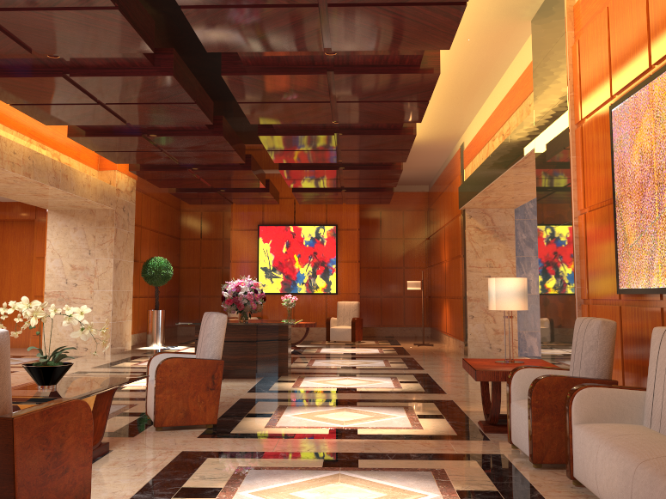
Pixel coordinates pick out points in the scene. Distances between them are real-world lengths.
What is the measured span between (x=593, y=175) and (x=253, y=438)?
141 inches

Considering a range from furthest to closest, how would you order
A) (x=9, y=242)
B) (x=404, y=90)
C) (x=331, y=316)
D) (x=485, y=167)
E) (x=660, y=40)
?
(x=331, y=316), (x=9, y=242), (x=485, y=167), (x=404, y=90), (x=660, y=40)

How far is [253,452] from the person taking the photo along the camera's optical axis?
5.53m

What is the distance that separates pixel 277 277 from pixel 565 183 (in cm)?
1240

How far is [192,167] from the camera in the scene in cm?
1327

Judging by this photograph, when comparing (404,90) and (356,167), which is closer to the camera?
(404,90)

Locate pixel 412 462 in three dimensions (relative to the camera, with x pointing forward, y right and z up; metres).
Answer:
(5.22, 0.53, -1.43)

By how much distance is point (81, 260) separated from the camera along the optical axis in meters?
14.4

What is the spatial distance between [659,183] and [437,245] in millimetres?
13664

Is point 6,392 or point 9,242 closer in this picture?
point 6,392

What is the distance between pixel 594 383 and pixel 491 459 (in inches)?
34.9

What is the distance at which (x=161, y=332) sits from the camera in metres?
16.5

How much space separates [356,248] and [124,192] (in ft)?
20.6

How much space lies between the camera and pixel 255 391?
29.5 ft

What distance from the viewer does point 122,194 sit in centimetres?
1490

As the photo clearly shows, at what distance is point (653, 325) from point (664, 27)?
200cm

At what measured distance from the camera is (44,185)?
11232mm

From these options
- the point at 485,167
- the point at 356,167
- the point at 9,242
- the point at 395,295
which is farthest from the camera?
the point at 395,295

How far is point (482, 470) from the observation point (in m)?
5.00

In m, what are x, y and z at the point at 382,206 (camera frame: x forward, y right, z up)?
(21.26, 1.39, 1.21)

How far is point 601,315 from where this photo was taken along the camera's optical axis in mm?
6375

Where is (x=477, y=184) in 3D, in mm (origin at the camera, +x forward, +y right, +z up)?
(12275, 2329, 1056)

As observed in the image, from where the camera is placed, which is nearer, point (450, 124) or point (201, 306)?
point (450, 124)
